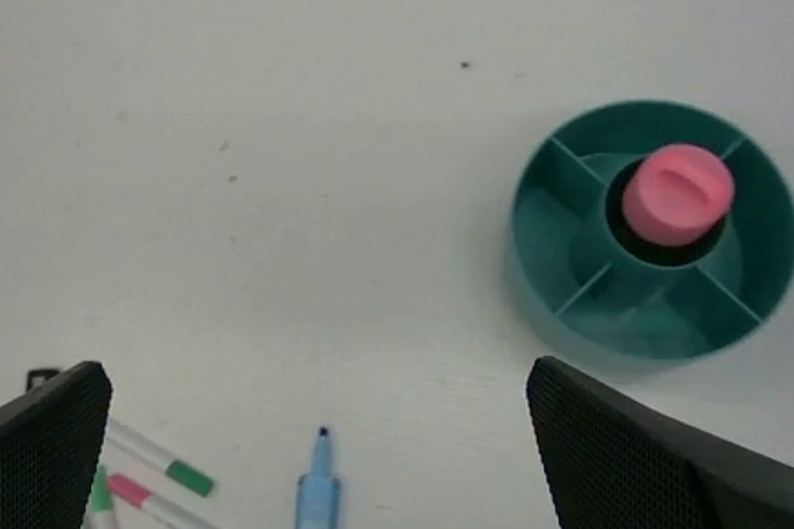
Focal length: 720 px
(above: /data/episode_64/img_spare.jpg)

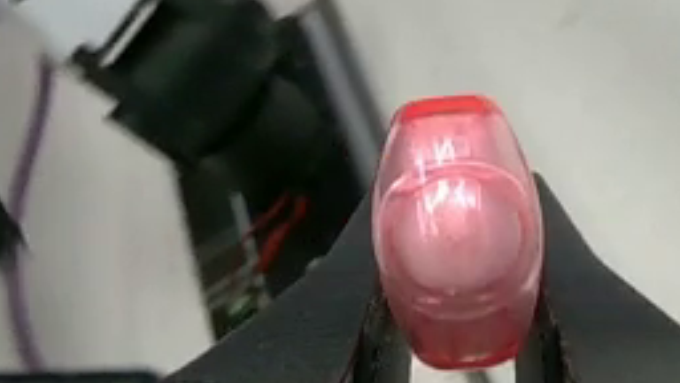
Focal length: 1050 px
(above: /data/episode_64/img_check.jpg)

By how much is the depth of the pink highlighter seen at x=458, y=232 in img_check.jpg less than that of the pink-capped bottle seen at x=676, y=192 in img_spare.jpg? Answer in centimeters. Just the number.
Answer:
21.9
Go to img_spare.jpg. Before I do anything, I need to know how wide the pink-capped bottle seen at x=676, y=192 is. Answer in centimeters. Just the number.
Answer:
4.4
